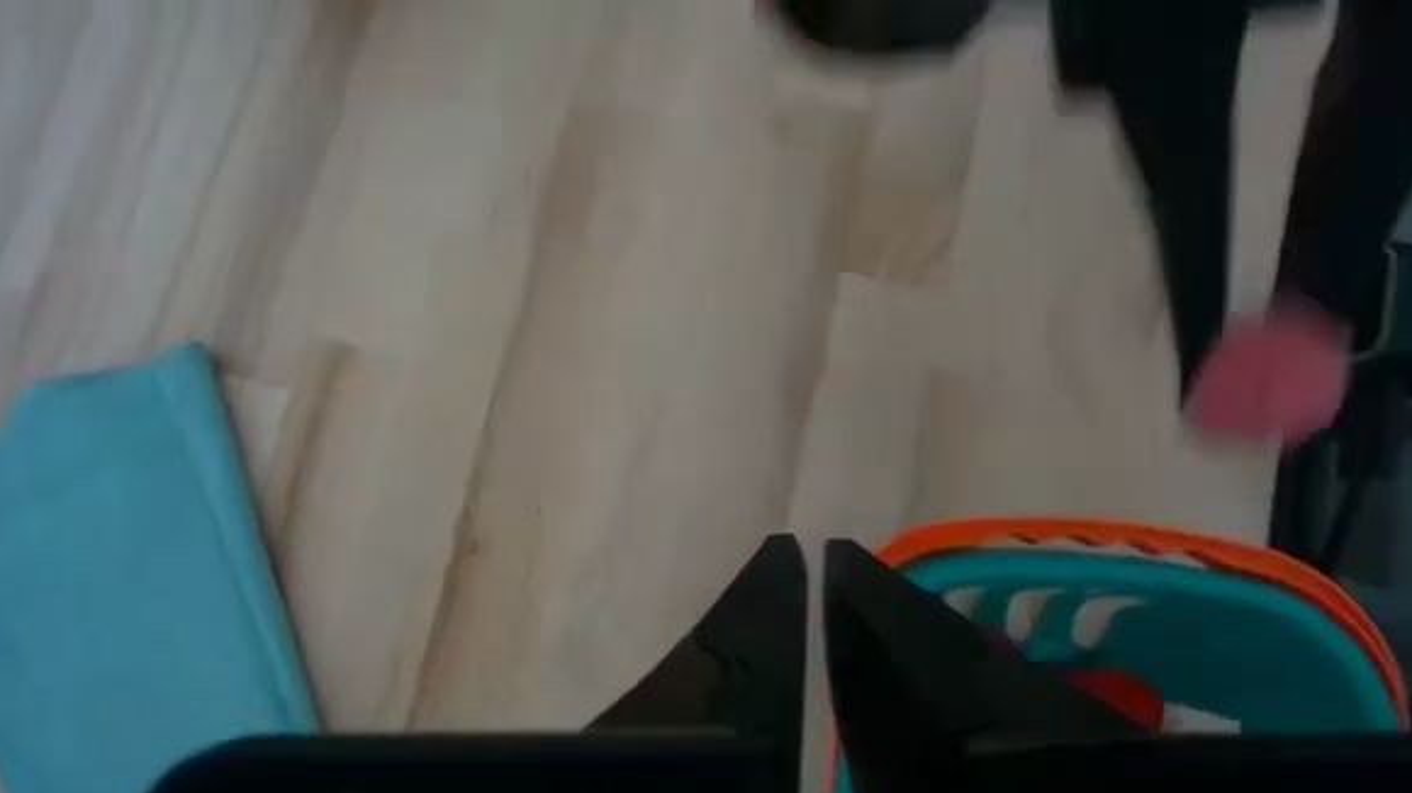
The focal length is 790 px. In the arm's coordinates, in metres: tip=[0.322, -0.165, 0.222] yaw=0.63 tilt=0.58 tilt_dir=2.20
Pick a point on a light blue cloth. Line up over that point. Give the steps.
Light blue cloth: at (127, 655)
Going straight down, the gripper lands at: (768, 613)
Gap right in the picture ≈ -0.271 m
Gap up in the picture ≈ -0.017 m
Picture right, in the arm's axes = (cos(yaw), sin(yaw)) = (cos(0.63), sin(0.63)) = (0.808, 0.589)
Picture up, in the arm's axes = (-sin(yaw), cos(yaw)) = (-0.589, 0.808)
Move = gap right * picture right + gap up * picture up = -0.271 * (0.808, 0.589) + (-0.017) * (-0.589, 0.808) = (-0.209, -0.173) m
New position = tip + move = (0.322, -0.165) + (-0.209, -0.173) = (0.113, -0.338) m
Length of the move = sqrt((-0.209)^2 + (-0.173)^2) = 0.271 m
Lined up to begin with (within 0.02 m)? 0.271 >= 0.02, so no
